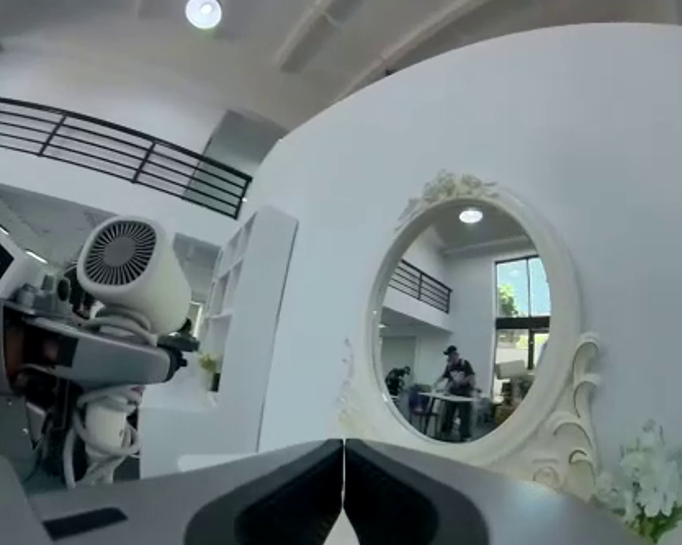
point (247, 305) depth value - 127.0 centimetres
estimated depth of point (223, 162) - 404.3 centimetres
point (499, 149) distance from lens - 55.7 centimetres
spatial distance point (247, 305) to point (332, 288) - 57.6 centimetres
point (332, 288) camera range - 95.4 centimetres
